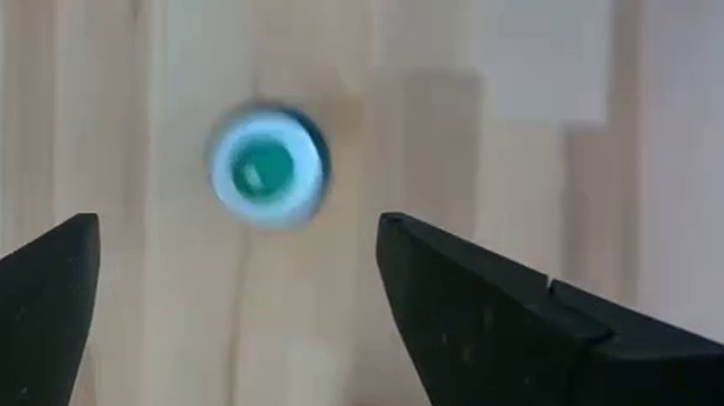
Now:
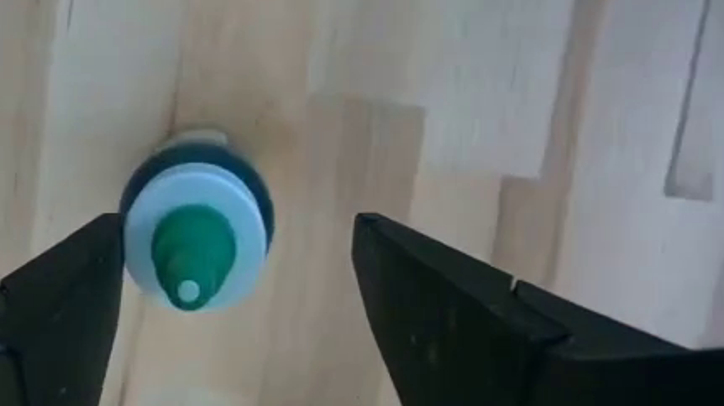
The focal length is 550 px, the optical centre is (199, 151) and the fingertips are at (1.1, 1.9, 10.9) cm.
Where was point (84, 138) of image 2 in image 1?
[183, 126]
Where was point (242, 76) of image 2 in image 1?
[310, 61]
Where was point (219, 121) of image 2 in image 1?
[293, 102]
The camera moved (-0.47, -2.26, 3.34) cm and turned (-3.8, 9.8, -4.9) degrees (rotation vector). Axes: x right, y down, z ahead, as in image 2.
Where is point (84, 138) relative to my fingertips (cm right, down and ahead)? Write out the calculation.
In image 1: (183, 126)
Lens distortion: small
Without the rotation = (183, 126) rotated by (3.8, -9.8, 4.9) degrees = (91, 83)
Disparity in y = 83 - 138 = -55 px
Pixels from centre = 83 - 151 = -68 px
Depth = (focal length × move down - pixels from centre × move ahead) / disparity = (550 × (-2.26) - (-68) × 3.34) / (-55) = (-1243 - (-227.12)) / (-55) = -1015.88 / (-55) = 18.5 cm
Right of the camera = (x - centre x) × depth / focal length = (84 - 199) × 18.5 / 550 = -3.9 cm
Down from the camera = (y - centre y) × depth / focal length = (138 - 151) × 18.5 / 550 = -0.4 cm
Offset = (right, down, depth) - fingertips = (-3.9, -0.4, 18.5) - (1.1, 1.9, 10.9) = (-5.0, -2.3, 7.6) cm
If I closed now, would that point be between the fingertips? no
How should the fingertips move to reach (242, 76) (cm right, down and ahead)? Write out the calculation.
In image 1: (310, 61)
Lens distortion: small
Without the rotation = (310, 61) rotated by (3.8, -9.8, 4.9) degrees = (224, 31)
Disparity in y = 31 - 76 = -45 px
Pixels from centre = 31 - 151 = -120 px
Depth = (focal length × move down - pixels from centre × move ahead) / disparity = (550 × (-2.26) - (-120) × 3.34) / (-45) = (-1243 - (-400.8)) / (-45) = -842.2 / (-45) = 18.7 cm
Right of the camera = (x - centre x) × depth / focal length = (242 - 199) × 18.7 / 550 = 1.5 cm
Down from the camera = (y - centre y) × depth / focal length = (76 - 151) × 18.7 / 550 = -2.5 cm
Offset = (right, down, depth) - fingertips = (1.5, -2.5, 18.7) - (1.1, 1.9, 10.9) = (0.4, -4.4, 7.8) cm
If I closed now, would that point be between the fingertips? no
